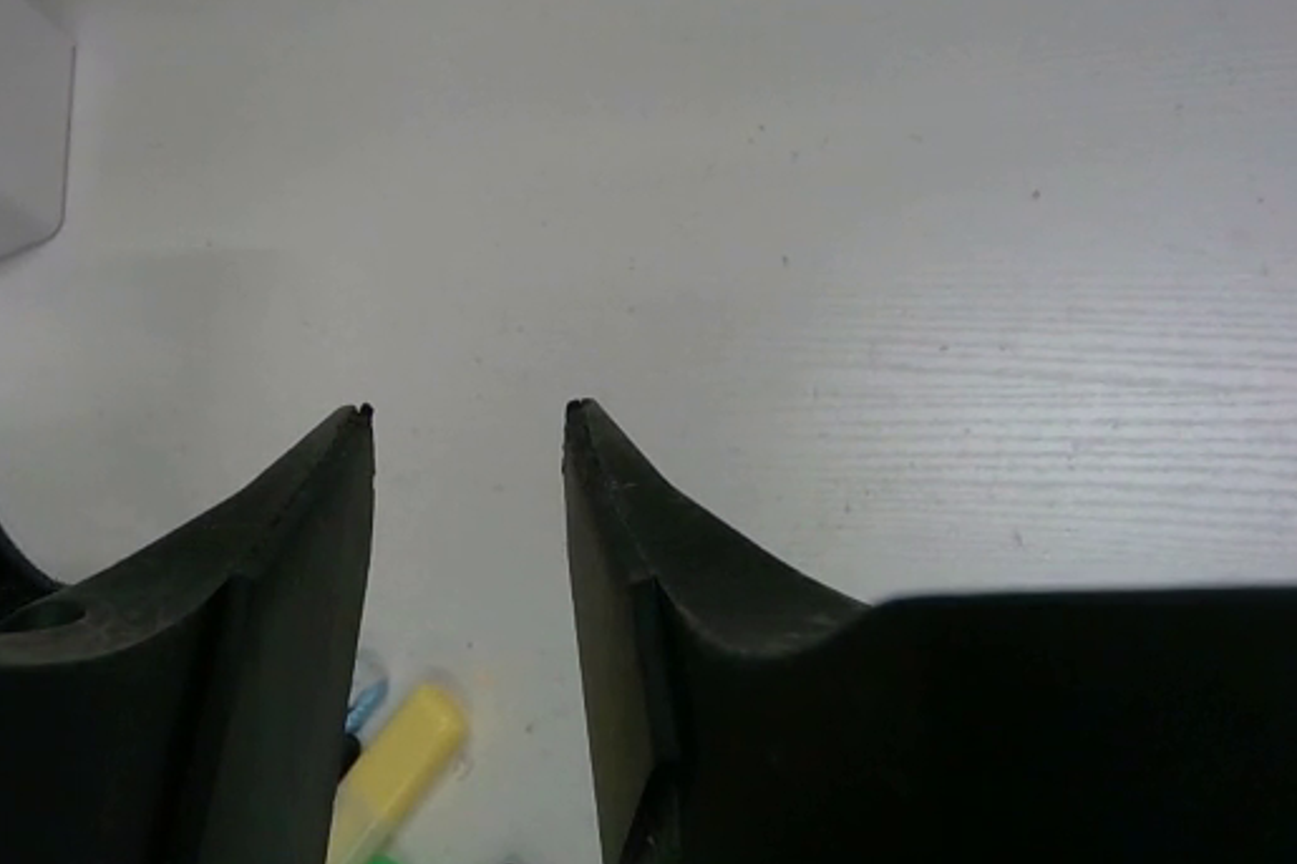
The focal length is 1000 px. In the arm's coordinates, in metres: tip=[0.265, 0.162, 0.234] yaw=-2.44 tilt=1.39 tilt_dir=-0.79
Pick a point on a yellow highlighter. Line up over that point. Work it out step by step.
Yellow highlighter: pixel (406, 759)
Spot straight below the gripper: (741, 642)
Gap right in the image ≈ -0.113 m
Gap up in the image ≈ -0.033 m
Image right, in the arm's axes = (cos(yaw), sin(yaw)) = (cos(-2.44), sin(-2.44)) = (-0.764, -0.645)
Image up, in the arm's axes = (-sin(yaw), cos(yaw)) = (0.645, -0.764)
Move = gap right · image right + gap up · image up = -0.113 · (-0.764, -0.645) + (-0.033) · (0.645, -0.764) = (0.065, 0.098) m
New position = tip + move = (0.265, 0.162) + (0.065, 0.098) = (0.330, 0.260) m
Length of the move = √(0.065² + 0.098²) = 0.118 m
Lined up already (within 0.02 m)? 0.118 ≥ 0.02, so no
